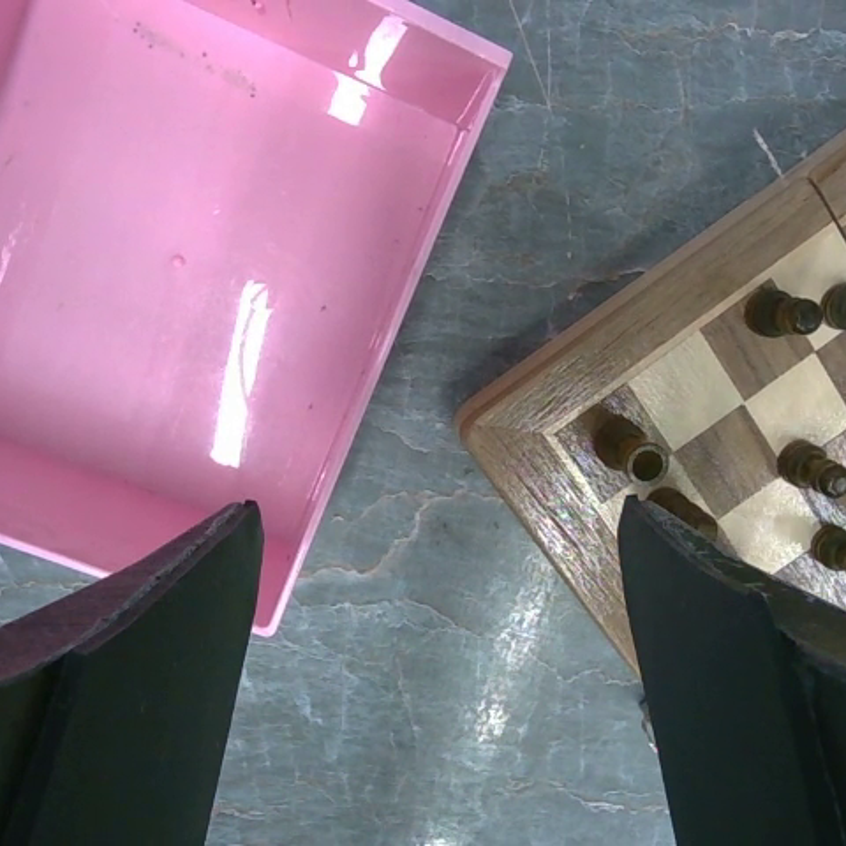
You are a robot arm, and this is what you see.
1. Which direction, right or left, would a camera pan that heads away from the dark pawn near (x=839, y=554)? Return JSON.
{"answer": "left"}
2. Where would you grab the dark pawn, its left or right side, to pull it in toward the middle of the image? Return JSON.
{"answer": "left"}
